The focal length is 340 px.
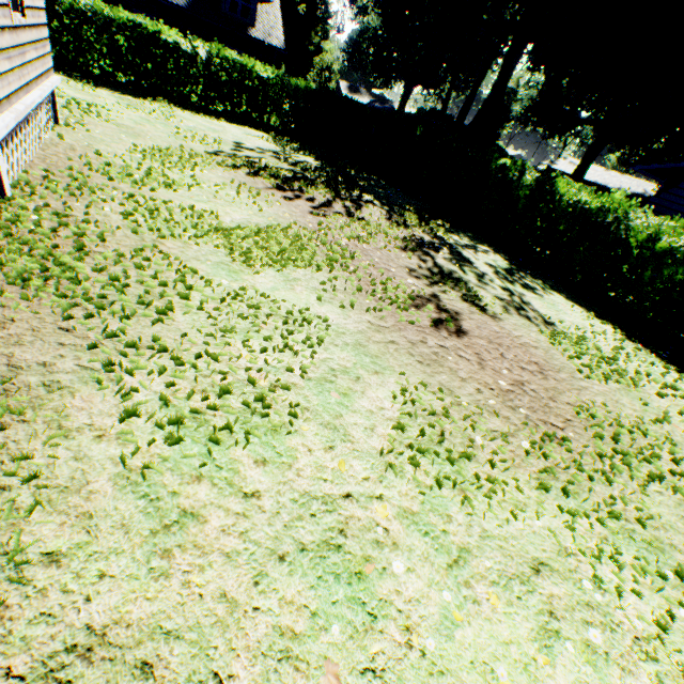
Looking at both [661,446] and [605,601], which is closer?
[605,601]

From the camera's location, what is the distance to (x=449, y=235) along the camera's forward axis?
33.2ft

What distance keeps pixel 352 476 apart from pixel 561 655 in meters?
1.74

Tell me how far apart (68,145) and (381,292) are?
7106 millimetres

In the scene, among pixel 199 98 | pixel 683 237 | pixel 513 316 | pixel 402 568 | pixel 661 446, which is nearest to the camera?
pixel 402 568

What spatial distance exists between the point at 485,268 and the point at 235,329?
6819 mm

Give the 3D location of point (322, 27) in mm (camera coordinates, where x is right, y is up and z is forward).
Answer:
(-2983, 47482, 51594)

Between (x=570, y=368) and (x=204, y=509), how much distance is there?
5505 millimetres

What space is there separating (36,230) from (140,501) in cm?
388

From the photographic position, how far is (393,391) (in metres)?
3.72

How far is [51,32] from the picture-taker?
1225cm

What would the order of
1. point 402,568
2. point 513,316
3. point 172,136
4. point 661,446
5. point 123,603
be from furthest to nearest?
point 172,136 → point 513,316 → point 661,446 → point 402,568 → point 123,603

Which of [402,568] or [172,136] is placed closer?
[402,568]

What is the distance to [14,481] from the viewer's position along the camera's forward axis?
6.79ft

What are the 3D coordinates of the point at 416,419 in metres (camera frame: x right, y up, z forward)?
(0.77, -0.81, 3.55)

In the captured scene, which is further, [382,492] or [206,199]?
[206,199]

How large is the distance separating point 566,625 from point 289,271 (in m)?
4.89

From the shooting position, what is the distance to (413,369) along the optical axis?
423cm

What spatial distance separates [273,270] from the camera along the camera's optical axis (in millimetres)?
5230

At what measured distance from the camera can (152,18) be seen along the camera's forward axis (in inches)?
774

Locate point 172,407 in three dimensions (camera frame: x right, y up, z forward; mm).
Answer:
(-1340, -520, 2705)

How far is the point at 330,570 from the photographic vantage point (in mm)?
2197

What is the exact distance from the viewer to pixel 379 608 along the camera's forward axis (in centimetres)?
212
